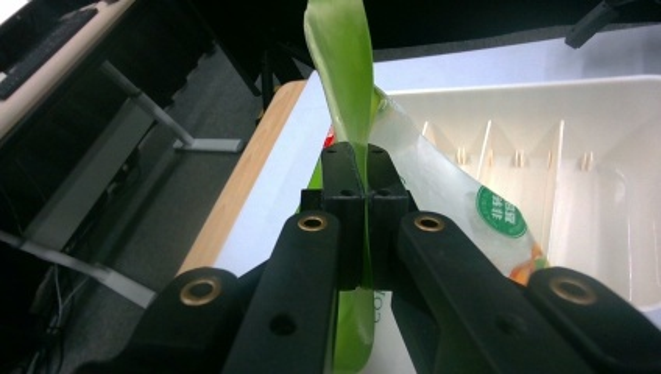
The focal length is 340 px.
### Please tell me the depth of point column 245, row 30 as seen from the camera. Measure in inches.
54.1 inches

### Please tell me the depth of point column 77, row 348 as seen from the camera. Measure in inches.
55.2 inches

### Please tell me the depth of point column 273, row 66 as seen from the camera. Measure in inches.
60.3 inches

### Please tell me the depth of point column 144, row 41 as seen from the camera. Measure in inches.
80.3 inches

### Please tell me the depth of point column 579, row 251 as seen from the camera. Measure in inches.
10.2 inches

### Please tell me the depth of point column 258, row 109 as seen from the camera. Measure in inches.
69.8 inches

